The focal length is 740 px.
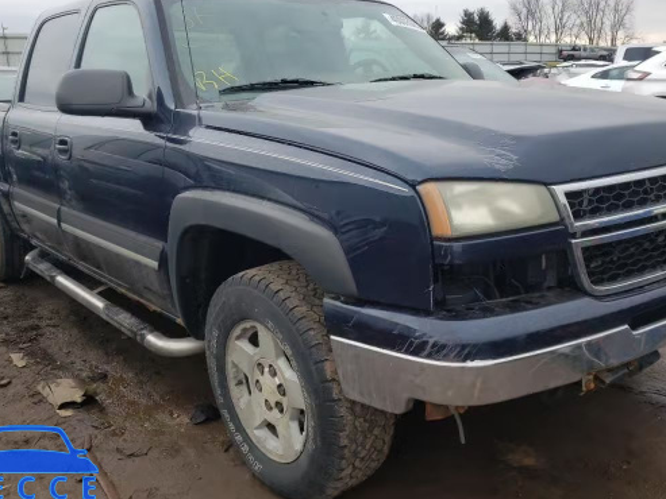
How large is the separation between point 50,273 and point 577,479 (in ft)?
9.82

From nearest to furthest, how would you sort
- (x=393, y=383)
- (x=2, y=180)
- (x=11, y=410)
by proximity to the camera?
(x=393, y=383)
(x=11, y=410)
(x=2, y=180)

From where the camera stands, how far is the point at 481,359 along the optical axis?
6.26 ft

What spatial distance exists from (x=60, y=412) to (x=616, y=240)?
256 cm

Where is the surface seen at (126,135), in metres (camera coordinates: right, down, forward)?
(-0.86, -0.48, 3.09)

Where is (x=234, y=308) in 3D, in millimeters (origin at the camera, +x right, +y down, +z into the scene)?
(-336, 200, 2554)

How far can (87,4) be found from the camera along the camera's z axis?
385cm

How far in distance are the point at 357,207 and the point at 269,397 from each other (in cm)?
85

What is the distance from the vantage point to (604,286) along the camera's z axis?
83.4 inches

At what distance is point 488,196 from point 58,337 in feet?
10.6

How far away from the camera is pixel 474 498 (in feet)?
8.59

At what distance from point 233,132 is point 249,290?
1.83 ft

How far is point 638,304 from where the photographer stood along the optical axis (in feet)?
6.92

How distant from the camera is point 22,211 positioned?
4.42 meters

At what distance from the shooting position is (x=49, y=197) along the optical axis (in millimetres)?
3939

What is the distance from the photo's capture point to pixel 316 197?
2.17m

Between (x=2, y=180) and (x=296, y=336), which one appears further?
(x=2, y=180)

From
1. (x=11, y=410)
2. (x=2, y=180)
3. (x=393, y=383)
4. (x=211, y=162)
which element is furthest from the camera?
(x=2, y=180)

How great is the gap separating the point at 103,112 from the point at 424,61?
5.17 feet

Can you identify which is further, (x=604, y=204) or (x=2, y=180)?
(x=2, y=180)

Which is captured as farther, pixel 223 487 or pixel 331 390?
pixel 223 487

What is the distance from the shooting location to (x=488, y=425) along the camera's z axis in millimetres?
3089

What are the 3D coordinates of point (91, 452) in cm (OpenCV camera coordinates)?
(-98, 82, 308)
